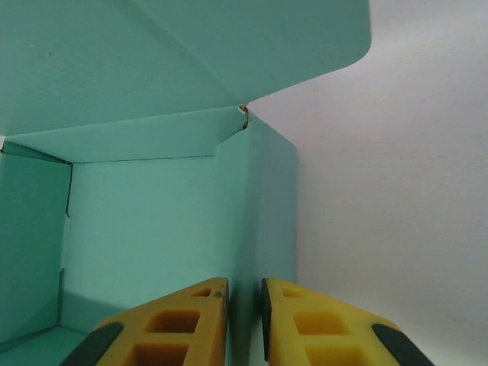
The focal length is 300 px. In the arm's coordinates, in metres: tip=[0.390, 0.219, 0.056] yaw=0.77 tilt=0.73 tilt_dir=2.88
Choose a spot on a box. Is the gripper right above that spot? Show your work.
Box: at (146, 188)
Where the gripper would land: (248, 295)
Offset right in the picture ≈ -0.079 m
Offset up in the picture ≈ 0.043 m
Picture right, in the arm's axes = (cos(yaw), sin(yaw)) = (cos(0.77), sin(0.77)) = (0.718, 0.696)
Picture up, in the arm's axes = (-sin(yaw), cos(yaw)) = (-0.696, 0.718)
Move = offset right * picture right + offset up * picture up = -0.079 * (0.718, 0.696) + 0.043 * (-0.696, 0.718) = (-0.087, -0.024) m
New position = tip + move = (0.390, 0.219) + (-0.087, -0.024) = (0.303, 0.195) m
Length of the move = sqrt((-0.087)^2 + (-0.024)^2) = 0.090 m
Lined up (within 0.02 m)? 0.090 >= 0.02, so no
